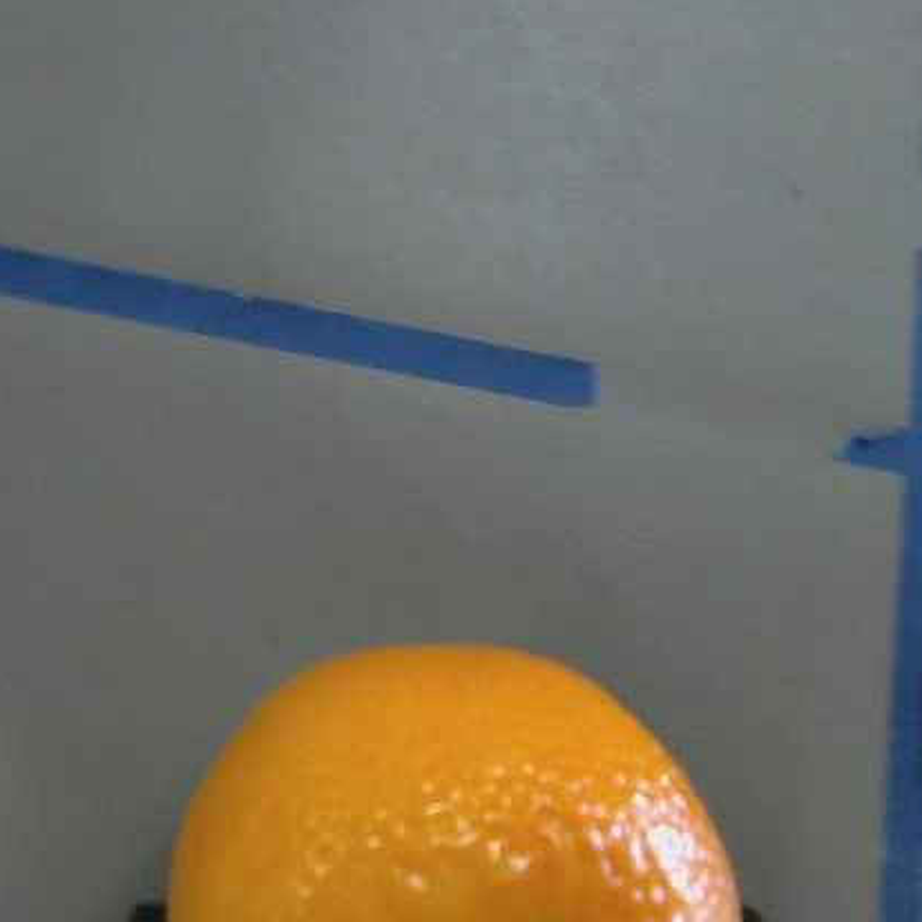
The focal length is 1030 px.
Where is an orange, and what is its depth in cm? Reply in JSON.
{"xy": [353, 800], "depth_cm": 13.6}
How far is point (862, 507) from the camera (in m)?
0.209
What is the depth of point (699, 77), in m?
0.223
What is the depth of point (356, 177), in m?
0.212
